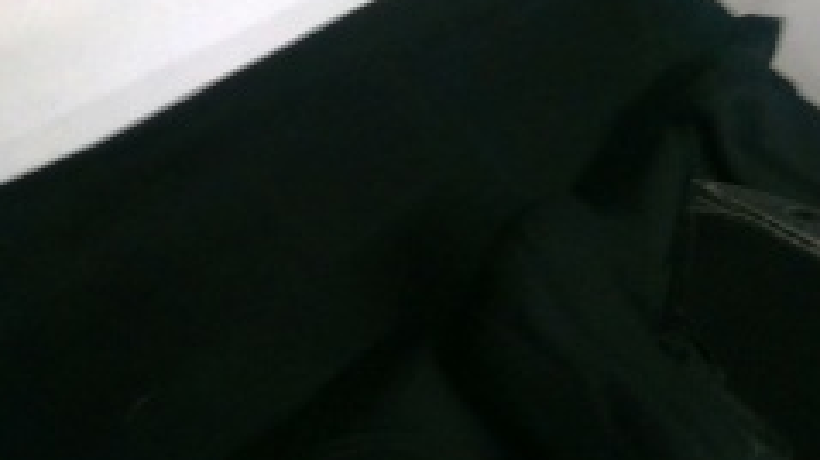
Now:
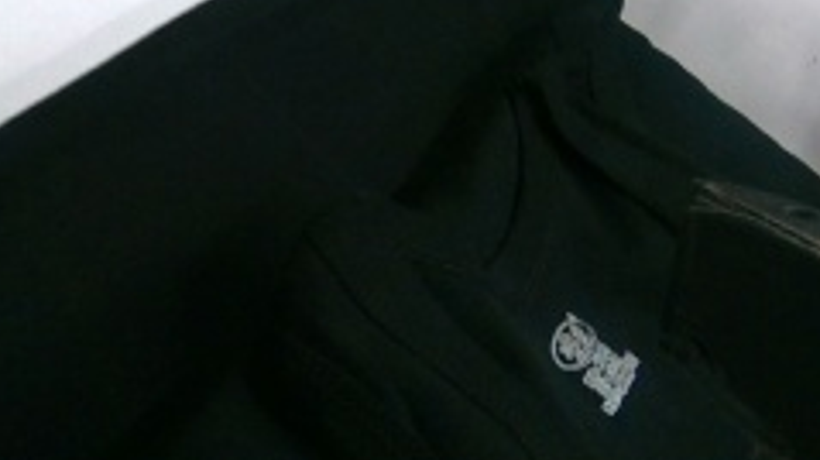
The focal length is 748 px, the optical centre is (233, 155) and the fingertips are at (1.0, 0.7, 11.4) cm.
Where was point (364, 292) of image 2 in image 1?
[569, 288]
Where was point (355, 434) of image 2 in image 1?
[551, 421]
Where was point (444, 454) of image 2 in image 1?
[643, 451]
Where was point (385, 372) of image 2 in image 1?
[589, 366]
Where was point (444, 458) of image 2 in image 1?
[642, 455]
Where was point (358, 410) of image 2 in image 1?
[558, 399]
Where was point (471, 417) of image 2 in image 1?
[670, 419]
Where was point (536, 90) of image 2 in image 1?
[705, 121]
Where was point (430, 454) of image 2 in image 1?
[628, 450]
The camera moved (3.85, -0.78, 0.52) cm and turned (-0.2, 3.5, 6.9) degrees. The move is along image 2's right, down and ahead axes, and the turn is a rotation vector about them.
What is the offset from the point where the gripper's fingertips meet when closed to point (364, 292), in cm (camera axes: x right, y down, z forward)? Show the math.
In image 1: (569, 288)
Lens distortion: small
Corrected for the turn = (569, 288) rotated by (0.2, -3.5, -6.9) degrees = (528, 244)
Shift in x = 528 - 364 = 164 px
Pixels from centre = 528 - 233 = 295 px
Depth = (focal length * move right - pixels from centre * move ahead) / shift = (748 * 3.85 - 295 * 0.52) / 164 = (2879.8 - 153.4) / 164 = 2726.4 / 164 = 16.6 cm
Right of the camera = (x - centre x) * depth / focal length = (364 - 233) * 16.6 / 748 = 2.9 cm
Down from the camera = (y - centre y) * depth / focal length = (292 - 155) * 16.6 / 748 = 3.0 cm
From the fingertips = (right, down, depth) - fingertips = (2.9, 3.0, 16.6) - (1.0, 0.7, 11.4) = (1.9, 2.3, 5.2) cm
Would closing now pinch that exact spot? no
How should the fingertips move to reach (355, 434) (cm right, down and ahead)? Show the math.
In image 1: (551, 421)
Lens distortion: small
Corrected for the turn = (551, 421) rotated by (0.2, -3.5, -6.9) degrees = (527, 375)
Shift in x = 527 - 355 = 172 px
Pixels from centre = 527 - 233 = 294 px
Depth = (focal length * move right - pixels from centre * move ahead) / shift = (748 * 3.85 - 294 * 0.52) / 172 = (2879.8 - 152.88) / 172 = 2726.92 / 172 = 15.9 cm
Right of the camera = (x - centre x) * depth / focal length = (355 - 233) * 15.9 / 748 = 2.6 cm
Down from the camera = (y - centre y) * depth / focal length = (434 - 155) * 15.9 / 748 = 5.9 cm
From the fingertips = (right, down, depth) - fingertips = (2.6, 5.9, 15.9) - (1.0, 0.7, 11.4) = (1.6, 5.2, 4.5) cm
Would closing now pinch that exact spot? no
